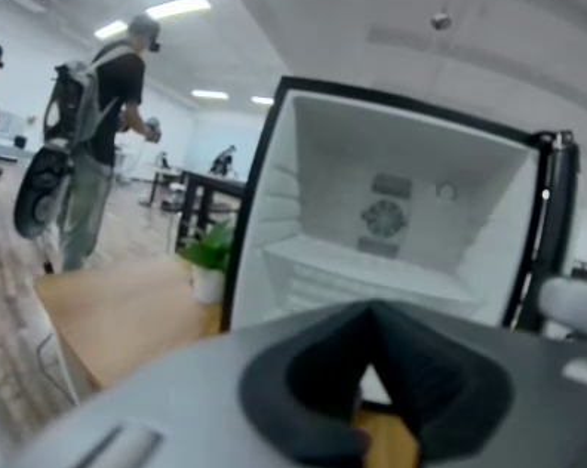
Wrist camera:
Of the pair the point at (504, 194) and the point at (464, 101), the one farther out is the point at (464, 101).
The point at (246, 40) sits 2.6 metres from the camera.
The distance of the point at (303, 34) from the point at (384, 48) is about 1.8 metres.
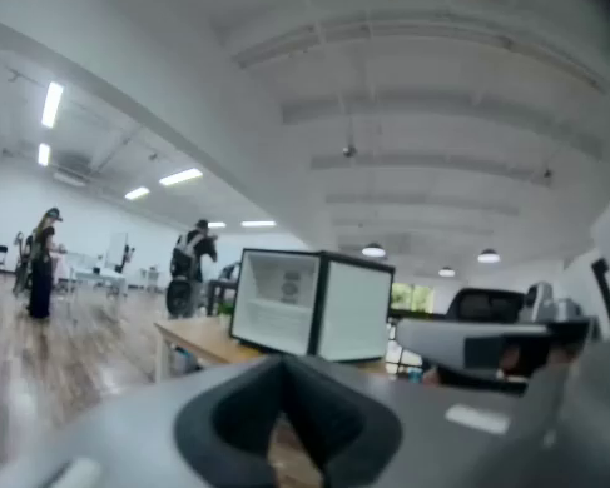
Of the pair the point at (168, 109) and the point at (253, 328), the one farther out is the point at (168, 109).
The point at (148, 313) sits 2.8 metres from the camera.
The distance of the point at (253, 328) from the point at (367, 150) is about 3.5 metres.
